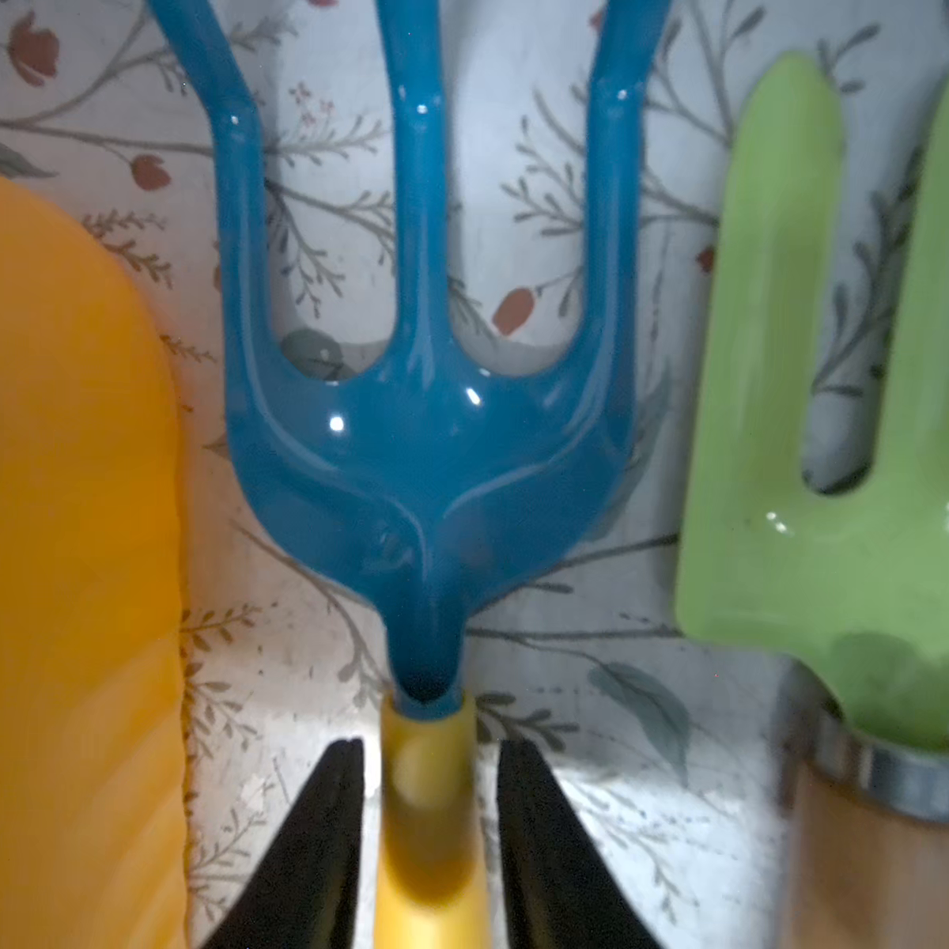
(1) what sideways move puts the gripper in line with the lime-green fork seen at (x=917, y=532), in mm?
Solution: Approximately 77 millimeters to the right.
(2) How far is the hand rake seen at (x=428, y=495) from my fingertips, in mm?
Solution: It's 46 millimeters.
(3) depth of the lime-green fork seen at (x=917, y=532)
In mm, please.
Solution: The depth is 86 millimeters.
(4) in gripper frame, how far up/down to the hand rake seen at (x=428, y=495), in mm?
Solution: The gripper should go 42 millimeters up.
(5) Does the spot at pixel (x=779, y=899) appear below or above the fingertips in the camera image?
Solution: The spot at pixel (x=779, y=899) appears below the fingertips in the camera image.
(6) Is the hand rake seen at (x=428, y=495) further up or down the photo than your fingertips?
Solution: The hand rake seen at (x=428, y=495) is further up in the photo.
